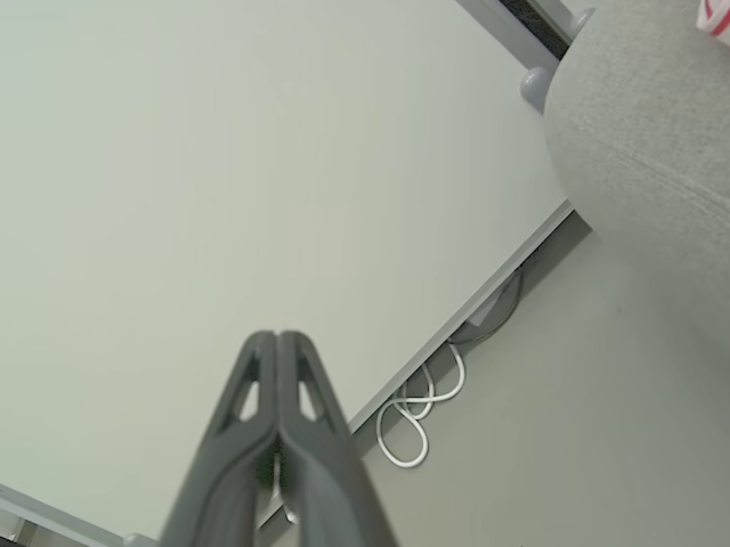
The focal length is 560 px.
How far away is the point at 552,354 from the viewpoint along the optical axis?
2.562ft

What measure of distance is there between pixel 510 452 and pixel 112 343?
0.567 m

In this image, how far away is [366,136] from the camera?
718 mm

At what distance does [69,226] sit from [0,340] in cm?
21.3

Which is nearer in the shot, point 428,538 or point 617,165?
point 617,165

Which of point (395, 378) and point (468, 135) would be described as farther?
point (395, 378)

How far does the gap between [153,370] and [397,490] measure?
415mm

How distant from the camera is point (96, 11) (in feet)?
1.962

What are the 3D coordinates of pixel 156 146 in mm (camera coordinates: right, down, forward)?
(-255, -156, 669)

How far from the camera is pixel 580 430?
0.681 m

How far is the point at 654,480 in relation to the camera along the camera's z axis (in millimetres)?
582

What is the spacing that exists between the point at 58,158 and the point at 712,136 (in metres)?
0.650

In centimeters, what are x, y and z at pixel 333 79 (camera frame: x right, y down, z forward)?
(-4.0, -22.9, 68.3)

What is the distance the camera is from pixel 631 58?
371 mm

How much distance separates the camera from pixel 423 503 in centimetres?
79.4

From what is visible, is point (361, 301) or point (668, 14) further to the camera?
point (361, 301)

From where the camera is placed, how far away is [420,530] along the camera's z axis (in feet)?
2.518

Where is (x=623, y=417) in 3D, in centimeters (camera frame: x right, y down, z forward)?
(28.3, 16.1, 64.9)

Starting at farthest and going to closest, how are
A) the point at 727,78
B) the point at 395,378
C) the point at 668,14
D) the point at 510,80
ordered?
the point at 395,378
the point at 510,80
the point at 668,14
the point at 727,78

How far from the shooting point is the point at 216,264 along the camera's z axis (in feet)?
2.448

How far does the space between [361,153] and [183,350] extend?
0.376m

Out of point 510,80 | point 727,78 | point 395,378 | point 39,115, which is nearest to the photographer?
point 727,78

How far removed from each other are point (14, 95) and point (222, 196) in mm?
268
